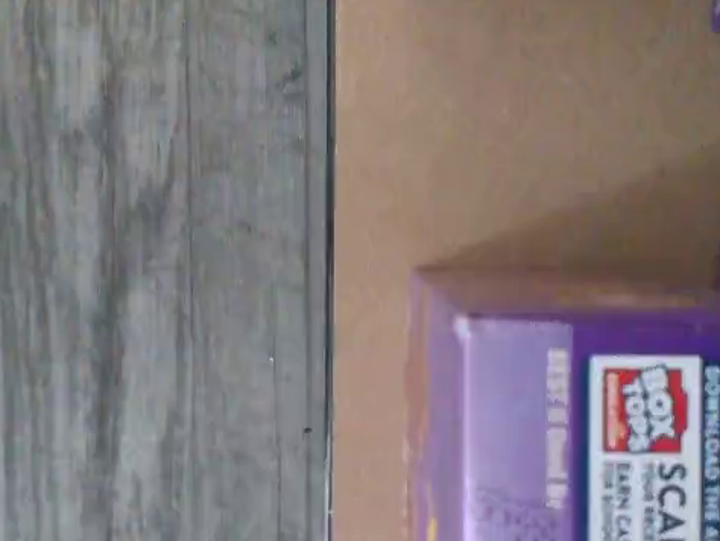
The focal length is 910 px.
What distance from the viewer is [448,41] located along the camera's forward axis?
11.92 inches

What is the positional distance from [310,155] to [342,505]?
14.3 cm

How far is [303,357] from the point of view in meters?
0.378

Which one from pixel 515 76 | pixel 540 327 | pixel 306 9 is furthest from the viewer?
pixel 306 9

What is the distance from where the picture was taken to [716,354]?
10.2 cm

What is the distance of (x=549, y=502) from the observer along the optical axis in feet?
0.337

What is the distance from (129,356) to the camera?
0.379 meters

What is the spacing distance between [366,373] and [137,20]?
0.573ft

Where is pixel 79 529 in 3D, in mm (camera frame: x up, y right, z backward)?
(-107, -116, -382)

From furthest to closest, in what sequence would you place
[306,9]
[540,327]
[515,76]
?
[306,9] → [515,76] → [540,327]

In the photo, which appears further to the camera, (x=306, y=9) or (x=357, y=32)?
(x=306, y=9)

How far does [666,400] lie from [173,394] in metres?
0.302

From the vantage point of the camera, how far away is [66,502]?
0.382 metres

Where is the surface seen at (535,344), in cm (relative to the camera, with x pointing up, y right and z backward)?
(-0.8, 2.0, -10.3)

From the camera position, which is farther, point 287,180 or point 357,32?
point 287,180

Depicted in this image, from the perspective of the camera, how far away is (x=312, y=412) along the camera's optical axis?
379mm

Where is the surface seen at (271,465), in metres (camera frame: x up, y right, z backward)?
(-0.081, -0.037, -0.380)

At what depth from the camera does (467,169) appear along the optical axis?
0.304 metres

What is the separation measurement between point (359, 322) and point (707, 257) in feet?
0.387

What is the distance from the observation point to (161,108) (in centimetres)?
37.6

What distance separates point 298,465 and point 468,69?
0.177 metres

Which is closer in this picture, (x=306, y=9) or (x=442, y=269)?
(x=442, y=269)
